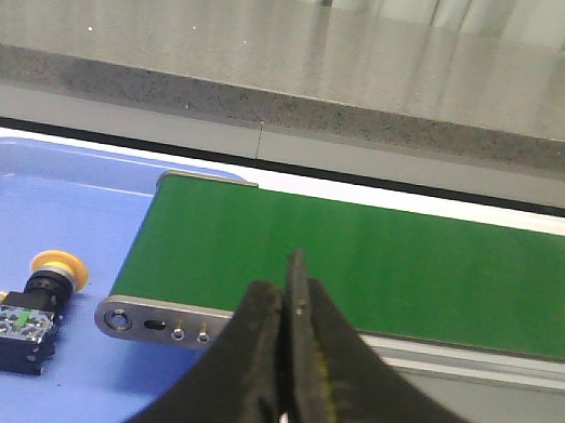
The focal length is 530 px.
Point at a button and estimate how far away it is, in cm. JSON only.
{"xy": [31, 315], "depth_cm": 32.2}
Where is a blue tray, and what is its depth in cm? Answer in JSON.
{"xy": [2, 206], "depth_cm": 45.9}
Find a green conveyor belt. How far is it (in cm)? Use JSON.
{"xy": [370, 271], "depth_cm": 36.0}
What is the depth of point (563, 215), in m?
0.65
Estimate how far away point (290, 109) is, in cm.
57.7
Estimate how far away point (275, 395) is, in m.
0.08
